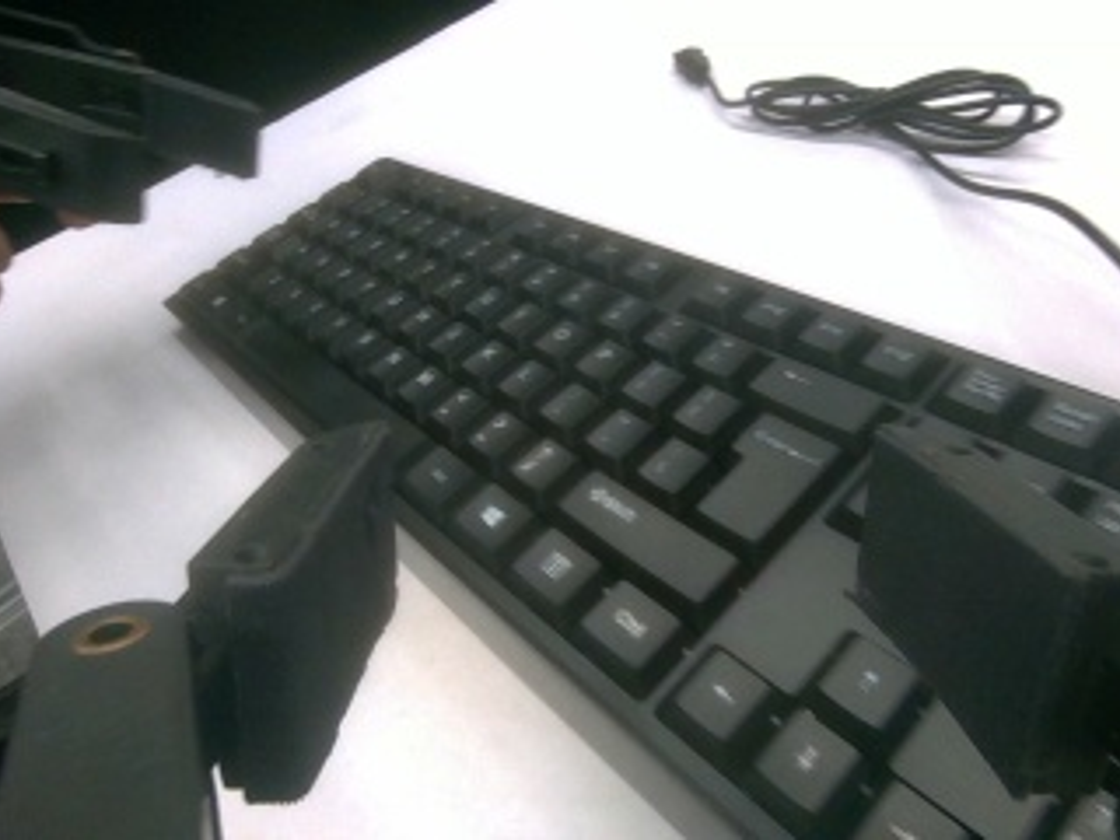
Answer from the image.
[request] I'm about to grab the Shift key at pixel (628, 530). How wide is it, in cm?
[reply] Maybe 1.6 cm.
[request] how far away is the keyboard from the camera in this shot
I need it in cm.
[reply] Approximately 20.7 cm.
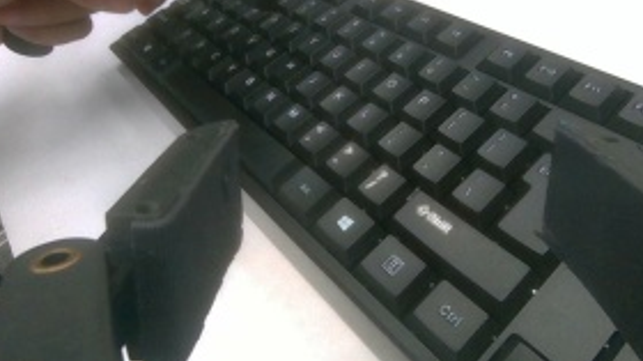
[request] how far away is the Shift key at pixel (469, 251) from the camera in this shot
I need it in cm.
[reply] Approximately 15.4 cm.
